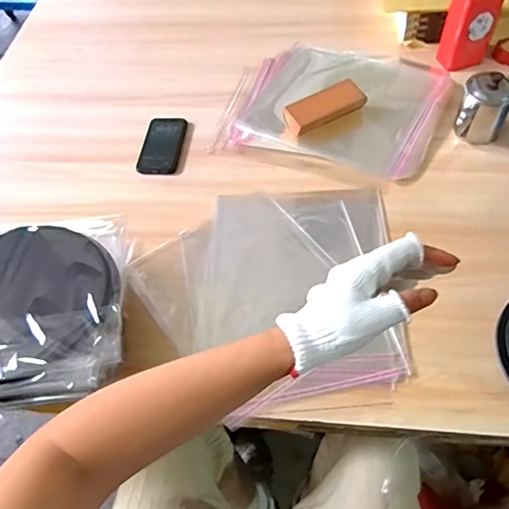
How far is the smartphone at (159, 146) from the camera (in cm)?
89.9
